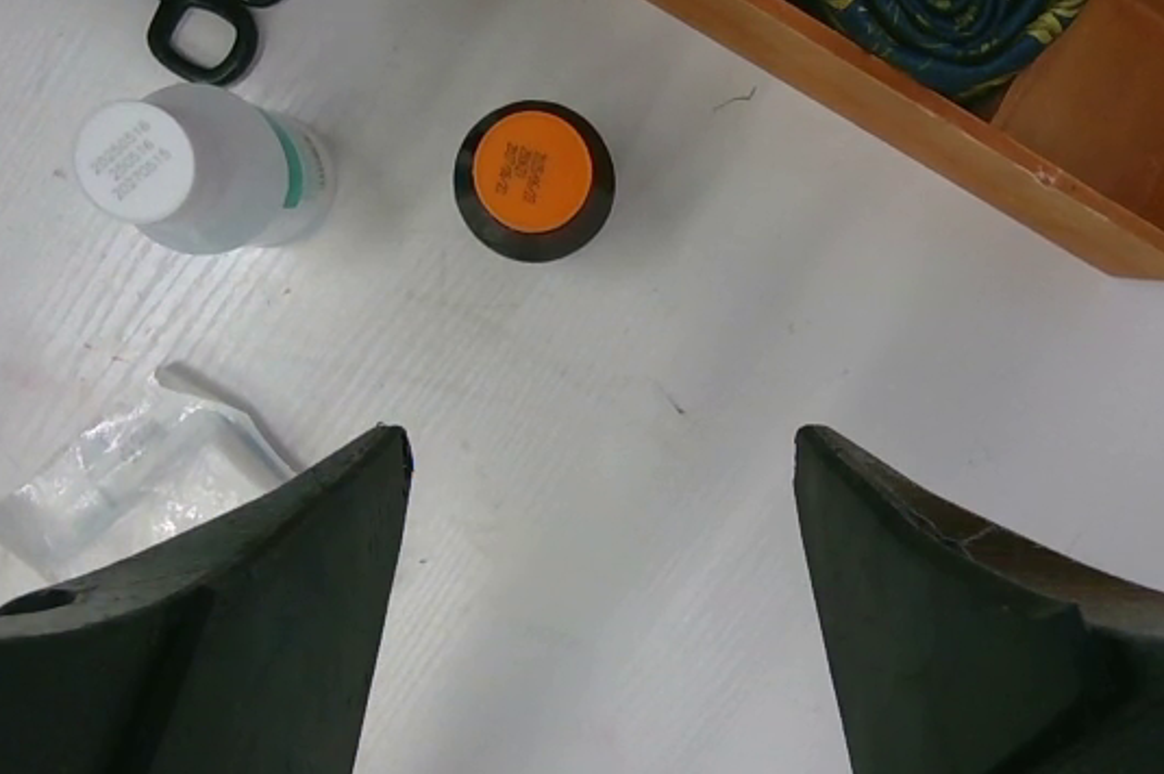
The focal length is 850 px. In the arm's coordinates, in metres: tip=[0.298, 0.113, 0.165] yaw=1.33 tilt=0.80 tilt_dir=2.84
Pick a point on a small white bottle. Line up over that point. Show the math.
Small white bottle: pixel (212, 175)
Going straight down, the gripper lands at: (573, 352)
Offset right in the picture ~ -0.089 m
Offset up in the picture ~ 0.052 m
Picture right, in the arm's axes = (cos(yaw), sin(yaw)) = (cos(1.33), sin(1.33)) = (0.238, 0.971)
Picture up, in the arm's axes = (-sin(yaw), cos(yaw)) = (-0.971, 0.238)
Move = offset right * picture right + offset up * picture up = -0.089 * (0.238, 0.971) + 0.052 * (-0.971, 0.238) = (-0.072, -0.074) m
Target = tip + move = (0.298, 0.113) + (-0.072, -0.074) = (0.226, 0.039) m
Distance to move = sqrt((-0.072)**2 + (-0.074)**2) = 0.103 m
Lined up before the move (within 0.02 m)? 0.103 >= 0.02, so no
